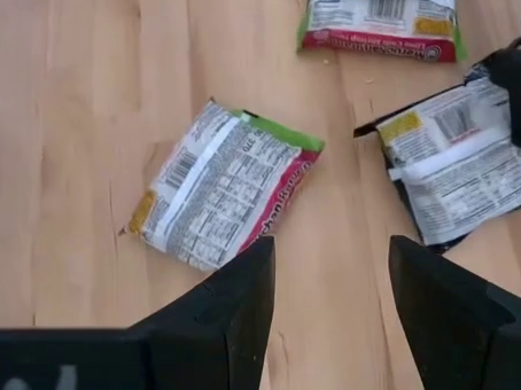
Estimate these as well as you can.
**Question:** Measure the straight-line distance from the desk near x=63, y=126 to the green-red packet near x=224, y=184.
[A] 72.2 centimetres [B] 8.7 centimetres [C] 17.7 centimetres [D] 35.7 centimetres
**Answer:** C

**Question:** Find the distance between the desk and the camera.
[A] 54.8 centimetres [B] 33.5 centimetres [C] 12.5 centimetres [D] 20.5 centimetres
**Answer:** B

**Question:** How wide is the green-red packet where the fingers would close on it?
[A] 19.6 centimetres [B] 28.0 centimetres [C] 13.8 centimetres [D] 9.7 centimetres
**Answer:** D

